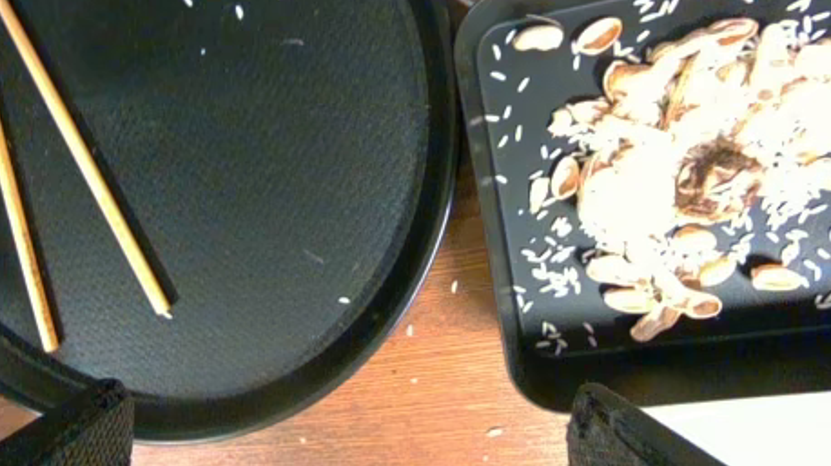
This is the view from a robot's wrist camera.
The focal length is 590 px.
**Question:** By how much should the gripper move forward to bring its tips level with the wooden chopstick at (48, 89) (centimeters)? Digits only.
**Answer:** 24.8

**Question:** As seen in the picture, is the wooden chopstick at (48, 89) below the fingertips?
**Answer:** no

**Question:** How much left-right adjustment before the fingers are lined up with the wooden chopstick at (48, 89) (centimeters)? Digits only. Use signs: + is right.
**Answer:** -16.8

